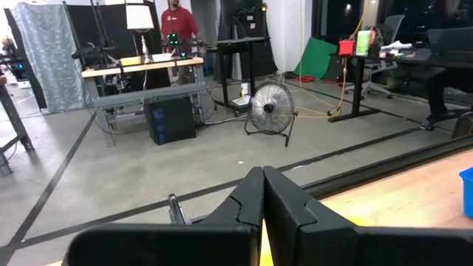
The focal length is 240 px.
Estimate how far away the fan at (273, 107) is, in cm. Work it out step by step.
True size ~ 51.7 cm
Endpoints: (265, 134), (281, 83)
Size in pixels = sqrt((281 - 265)**2 + (134 - 83)**2) = 53 px
Distance = focal length * true size / size in pixels = 240 * 51.7 / 53 = 234.1 cm
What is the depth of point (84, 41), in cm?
303.4
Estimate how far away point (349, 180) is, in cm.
37.4
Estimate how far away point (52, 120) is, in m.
3.639
